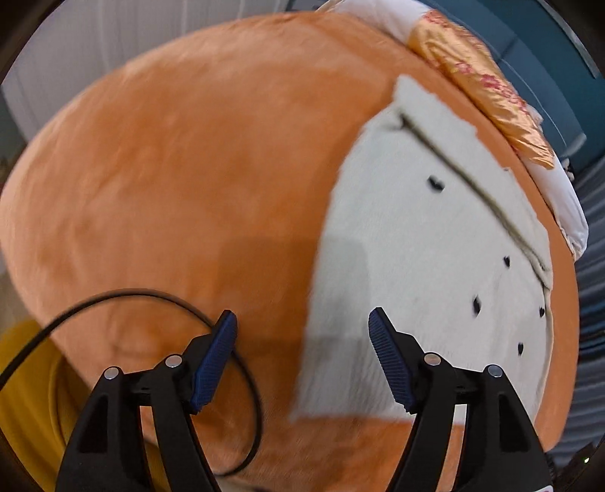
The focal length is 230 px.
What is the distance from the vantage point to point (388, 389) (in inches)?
5.34

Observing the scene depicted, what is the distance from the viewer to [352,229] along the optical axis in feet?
0.51

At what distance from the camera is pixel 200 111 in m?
0.16

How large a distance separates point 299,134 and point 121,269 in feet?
0.57

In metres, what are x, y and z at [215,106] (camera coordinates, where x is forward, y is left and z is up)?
(0.170, 0.079, 0.134)

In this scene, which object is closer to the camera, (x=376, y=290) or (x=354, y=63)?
(x=376, y=290)

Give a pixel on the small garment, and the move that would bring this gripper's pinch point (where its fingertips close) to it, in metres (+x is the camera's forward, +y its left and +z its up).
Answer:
[416,273], offset (0.036, -0.087, 0.021)

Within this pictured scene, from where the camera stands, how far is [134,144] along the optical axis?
0.13 meters

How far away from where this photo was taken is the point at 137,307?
0.11 m

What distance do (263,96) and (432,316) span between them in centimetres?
25.1

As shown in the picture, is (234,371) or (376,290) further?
(376,290)

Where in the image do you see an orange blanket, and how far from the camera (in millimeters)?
[197,182], 143 millimeters

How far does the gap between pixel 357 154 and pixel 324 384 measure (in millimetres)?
171

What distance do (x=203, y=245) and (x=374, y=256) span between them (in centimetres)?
11.1

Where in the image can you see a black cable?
[242, 363]

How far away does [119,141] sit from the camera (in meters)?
0.13

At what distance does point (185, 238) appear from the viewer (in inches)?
5.08

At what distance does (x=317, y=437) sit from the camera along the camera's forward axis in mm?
115

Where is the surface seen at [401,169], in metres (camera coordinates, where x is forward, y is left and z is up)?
(0.198, -0.092, 0.081)

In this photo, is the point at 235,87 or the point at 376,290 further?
the point at 235,87
